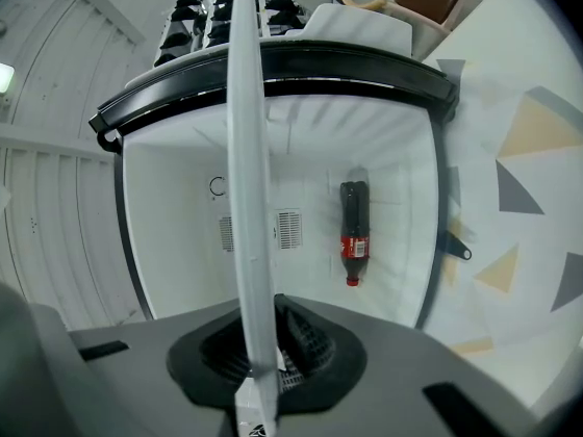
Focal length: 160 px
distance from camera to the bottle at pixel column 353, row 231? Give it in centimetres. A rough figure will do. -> 30 centimetres
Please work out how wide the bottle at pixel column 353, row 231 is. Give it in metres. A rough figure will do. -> 0.06 metres
